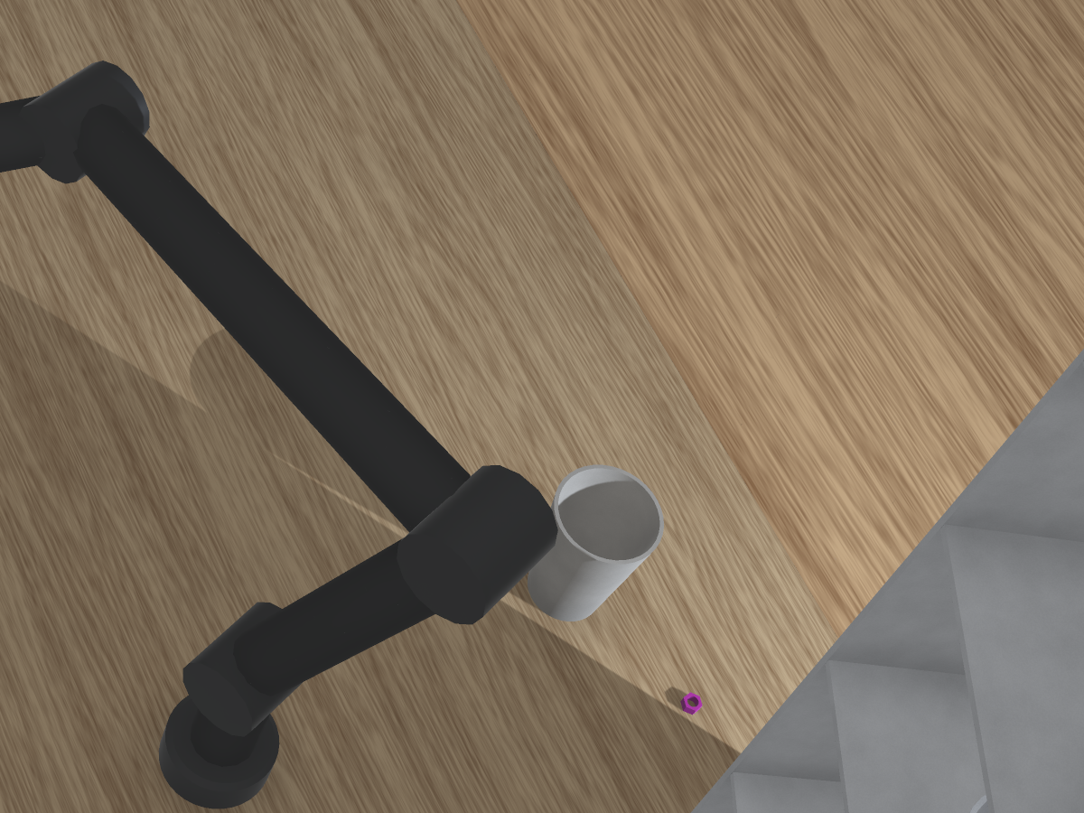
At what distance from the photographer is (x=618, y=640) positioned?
1.563 meters

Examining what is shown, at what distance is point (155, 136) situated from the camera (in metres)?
1.699

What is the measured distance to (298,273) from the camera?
1665 mm

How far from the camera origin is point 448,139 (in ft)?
5.871

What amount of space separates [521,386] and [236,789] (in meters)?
0.428

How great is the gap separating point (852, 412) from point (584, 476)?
1.314m

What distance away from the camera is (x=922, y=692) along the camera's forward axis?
1.235 m

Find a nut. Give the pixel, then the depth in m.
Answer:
(694, 699), 1.550 m

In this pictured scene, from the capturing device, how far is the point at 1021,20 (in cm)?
332.6

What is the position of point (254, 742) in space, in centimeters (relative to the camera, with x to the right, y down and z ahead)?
(-18.2, 21.2, 136.7)

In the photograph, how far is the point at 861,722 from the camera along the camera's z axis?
3.973ft

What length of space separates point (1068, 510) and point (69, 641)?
2.221 ft

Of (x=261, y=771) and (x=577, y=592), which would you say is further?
(x=577, y=592)

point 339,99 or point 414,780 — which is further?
point 339,99

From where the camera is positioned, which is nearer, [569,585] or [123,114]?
[123,114]

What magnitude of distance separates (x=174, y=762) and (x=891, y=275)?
69.22 inches

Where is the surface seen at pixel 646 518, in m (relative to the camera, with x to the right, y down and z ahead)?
(0.073, 0.079, 1.520)

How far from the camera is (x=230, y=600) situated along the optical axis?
148.8 cm
